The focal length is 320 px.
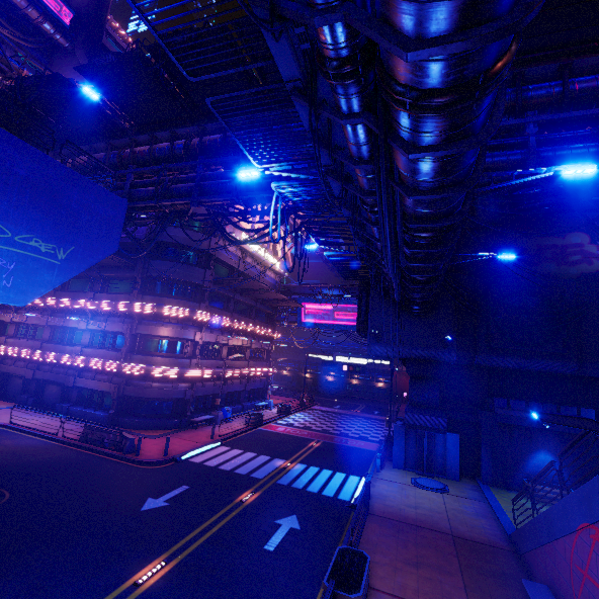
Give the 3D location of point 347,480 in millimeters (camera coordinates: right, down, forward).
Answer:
(2796, 10528, 19332)

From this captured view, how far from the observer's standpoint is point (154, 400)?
25.3m

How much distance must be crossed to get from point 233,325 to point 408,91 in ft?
94.2

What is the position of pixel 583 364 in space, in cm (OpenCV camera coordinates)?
(1778, 405, 2068)

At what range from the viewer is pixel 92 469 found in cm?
1678

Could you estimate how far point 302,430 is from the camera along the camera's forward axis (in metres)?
30.8

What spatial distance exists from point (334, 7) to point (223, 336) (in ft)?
91.7

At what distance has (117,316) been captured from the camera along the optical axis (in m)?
26.8

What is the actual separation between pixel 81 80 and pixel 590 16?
51261 mm

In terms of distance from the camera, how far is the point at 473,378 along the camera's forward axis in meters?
23.2

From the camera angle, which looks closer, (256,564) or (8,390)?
(256,564)

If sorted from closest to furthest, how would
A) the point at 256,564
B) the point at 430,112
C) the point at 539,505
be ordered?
the point at 430,112 → the point at 256,564 → the point at 539,505

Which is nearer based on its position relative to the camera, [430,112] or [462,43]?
[462,43]

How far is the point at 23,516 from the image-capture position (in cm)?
1206

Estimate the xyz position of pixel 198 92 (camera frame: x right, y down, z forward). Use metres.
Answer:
(-5.09, -10.47, 15.96)

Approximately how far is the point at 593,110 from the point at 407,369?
1681cm

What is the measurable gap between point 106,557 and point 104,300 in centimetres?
2092

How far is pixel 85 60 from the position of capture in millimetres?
39673

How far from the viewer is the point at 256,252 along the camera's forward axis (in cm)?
3485

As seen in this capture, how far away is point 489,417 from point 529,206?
51.2 ft

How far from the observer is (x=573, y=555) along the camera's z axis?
344 inches

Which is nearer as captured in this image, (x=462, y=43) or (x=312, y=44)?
(x=462, y=43)

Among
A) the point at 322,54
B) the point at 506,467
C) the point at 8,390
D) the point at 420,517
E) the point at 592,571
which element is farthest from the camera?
the point at 8,390
